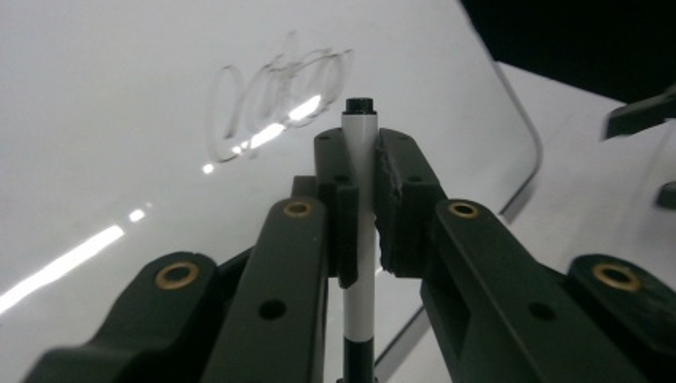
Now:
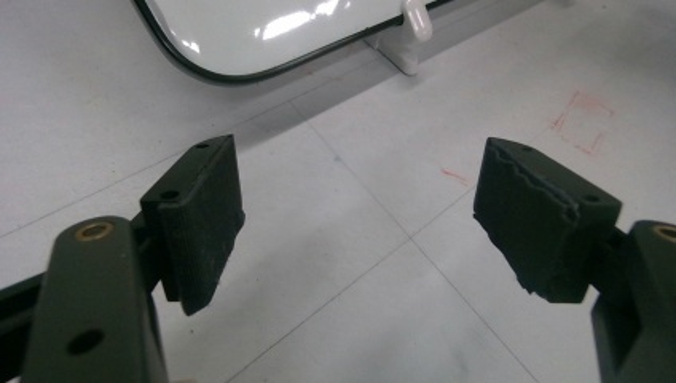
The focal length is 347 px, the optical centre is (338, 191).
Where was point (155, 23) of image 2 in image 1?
out of view
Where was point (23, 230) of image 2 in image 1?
out of view
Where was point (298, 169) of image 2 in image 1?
out of view
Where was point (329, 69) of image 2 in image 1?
out of view
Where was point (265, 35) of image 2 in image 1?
out of view
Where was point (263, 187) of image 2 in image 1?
out of view
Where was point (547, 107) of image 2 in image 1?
out of view
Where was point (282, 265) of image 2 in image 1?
out of view
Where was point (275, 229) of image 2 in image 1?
out of view
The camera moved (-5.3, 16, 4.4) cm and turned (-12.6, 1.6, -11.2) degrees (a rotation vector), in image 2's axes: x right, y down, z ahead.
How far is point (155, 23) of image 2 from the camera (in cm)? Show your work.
In image 1: out of view, so can't triangulate
Estimated depth ≈ 12.3 cm
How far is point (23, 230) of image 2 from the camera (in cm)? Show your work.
In image 1: out of view, so can't triangulate
Estimated depth ≈ 12.9 cm
